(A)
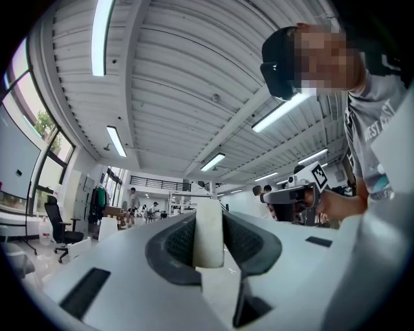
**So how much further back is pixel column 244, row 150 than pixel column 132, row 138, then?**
By about 0.98 metres.

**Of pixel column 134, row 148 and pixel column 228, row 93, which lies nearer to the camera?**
Pixel column 228, row 93 is closer to the camera.

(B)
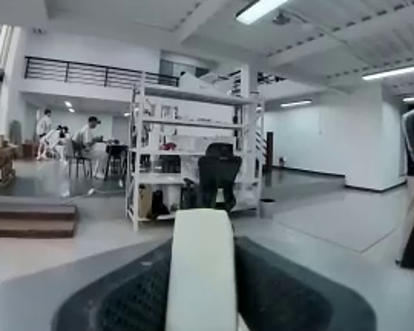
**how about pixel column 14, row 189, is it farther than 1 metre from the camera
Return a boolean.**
true

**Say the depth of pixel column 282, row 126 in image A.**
Depth: 1.99 metres.

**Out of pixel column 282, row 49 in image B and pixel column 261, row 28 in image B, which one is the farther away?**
Pixel column 282, row 49 in image B is the more distant one.

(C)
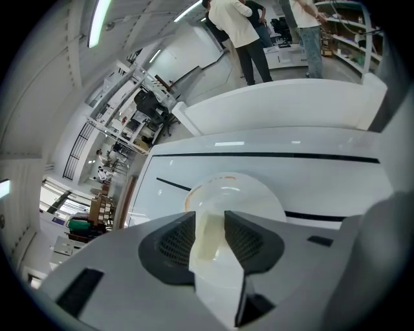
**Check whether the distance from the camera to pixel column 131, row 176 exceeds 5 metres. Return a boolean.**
false

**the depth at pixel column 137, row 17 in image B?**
About 2.80 metres from the camera.

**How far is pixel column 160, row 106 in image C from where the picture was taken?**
Close to 2.03 metres.

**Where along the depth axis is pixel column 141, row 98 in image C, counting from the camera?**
It's about 1.58 metres away.

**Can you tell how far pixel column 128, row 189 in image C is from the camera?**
Estimated at 2.15 metres.

